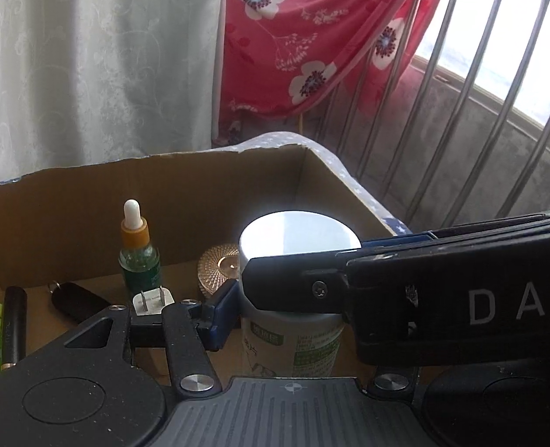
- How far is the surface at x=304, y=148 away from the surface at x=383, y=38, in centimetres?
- 105.6 cm
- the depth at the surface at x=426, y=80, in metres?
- 0.927 m
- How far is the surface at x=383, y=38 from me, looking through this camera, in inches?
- 40.6 in
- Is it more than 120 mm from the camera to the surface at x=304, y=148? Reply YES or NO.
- YES
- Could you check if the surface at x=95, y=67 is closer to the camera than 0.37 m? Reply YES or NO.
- NO
